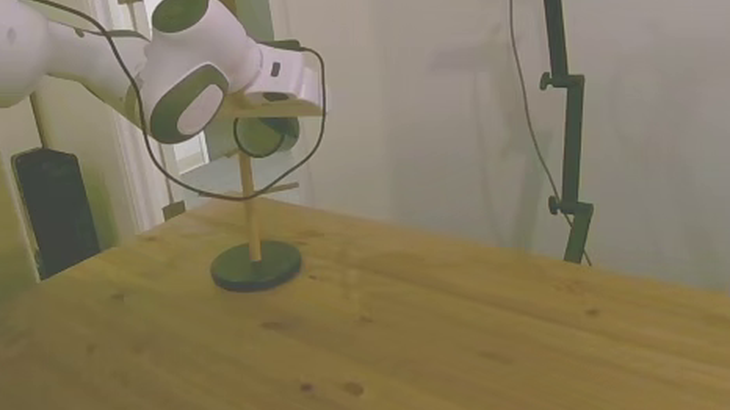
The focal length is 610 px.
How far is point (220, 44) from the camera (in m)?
0.71
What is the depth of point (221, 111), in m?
0.91
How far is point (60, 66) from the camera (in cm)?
69.3
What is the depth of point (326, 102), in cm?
84.9
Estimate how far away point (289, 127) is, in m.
0.94
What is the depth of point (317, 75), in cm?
83.1
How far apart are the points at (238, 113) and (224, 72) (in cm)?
17.0
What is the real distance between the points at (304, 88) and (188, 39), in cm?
18.5
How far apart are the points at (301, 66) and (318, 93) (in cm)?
4.8
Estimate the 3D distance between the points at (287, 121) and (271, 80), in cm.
13.9
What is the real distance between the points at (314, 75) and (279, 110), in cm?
8.1
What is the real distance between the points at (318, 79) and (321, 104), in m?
0.03
